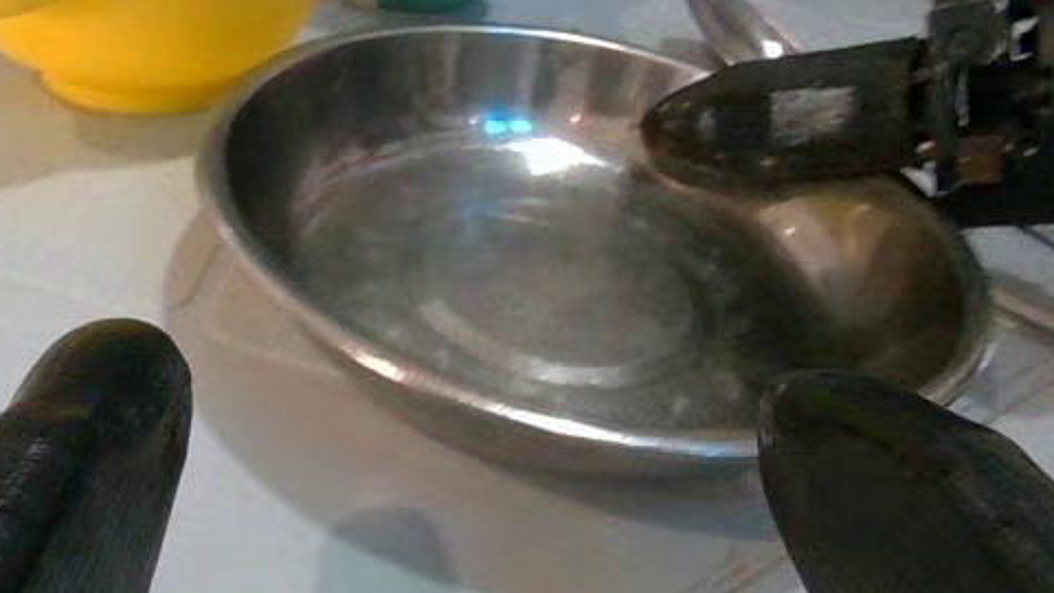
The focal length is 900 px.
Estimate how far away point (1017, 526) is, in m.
0.065
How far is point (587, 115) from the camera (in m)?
0.249
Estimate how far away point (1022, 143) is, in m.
0.179
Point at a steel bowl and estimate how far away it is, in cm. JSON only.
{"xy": [444, 194], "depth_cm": 22.9}
